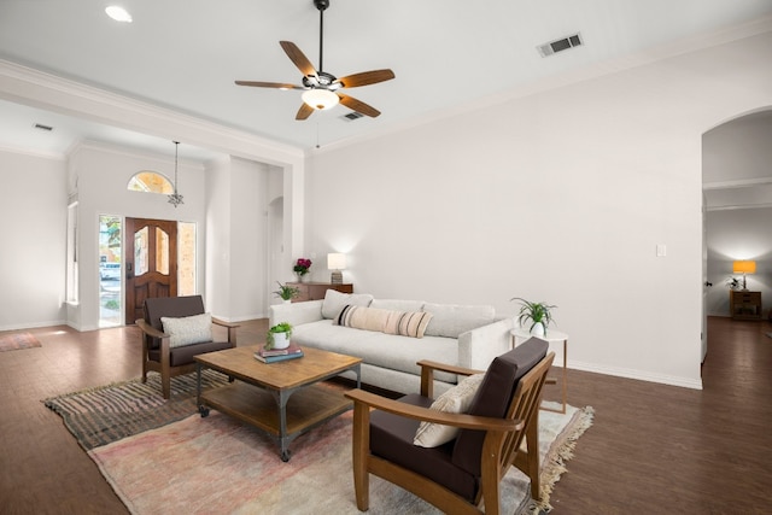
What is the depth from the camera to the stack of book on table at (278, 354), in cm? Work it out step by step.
Edge pixels: (254, 355), (303, 352)
Actual span parallel to the image plane ~ 39.0 cm
Span in the image = sqrt((303 - 254)**2 + (355 - 352)**2) = 49 px
Focal length ~ 370 px
Distance from the camera = focal length * actual span / span in the image = 370 * 39.0 / 49 = 294.5 cm
